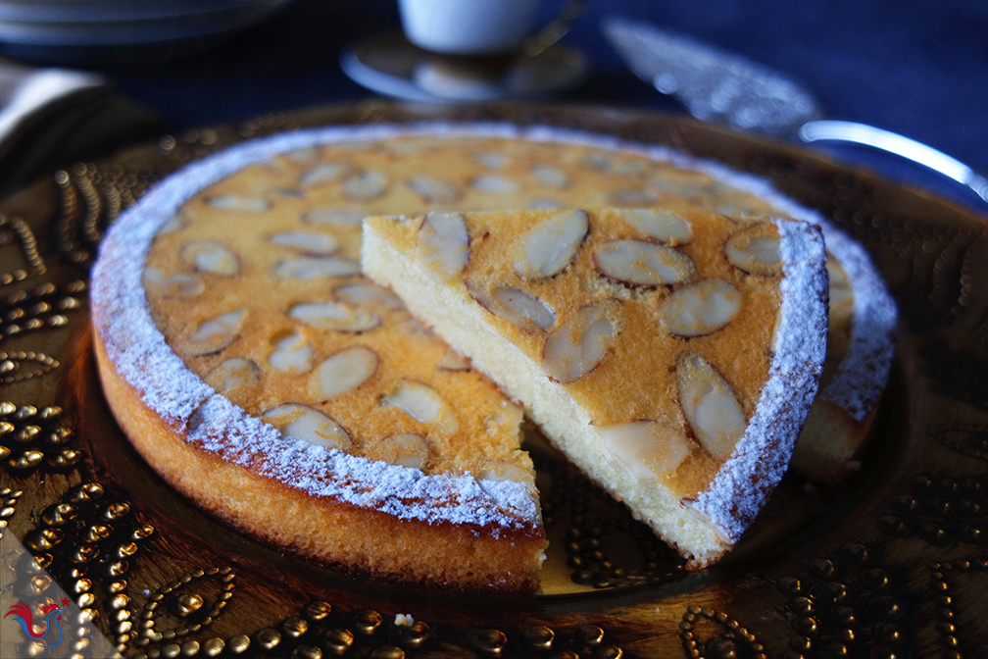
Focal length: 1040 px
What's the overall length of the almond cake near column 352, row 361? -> Roughly 0.202m.
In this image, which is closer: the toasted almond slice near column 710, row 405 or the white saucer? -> Pretty sure it's the toasted almond slice.
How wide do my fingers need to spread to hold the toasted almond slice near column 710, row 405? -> Around 0.012m across.
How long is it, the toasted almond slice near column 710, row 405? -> I'd put the toasted almond slice near column 710, row 405 at 0.026m.
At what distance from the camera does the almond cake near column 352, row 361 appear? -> Close to 0.264m.
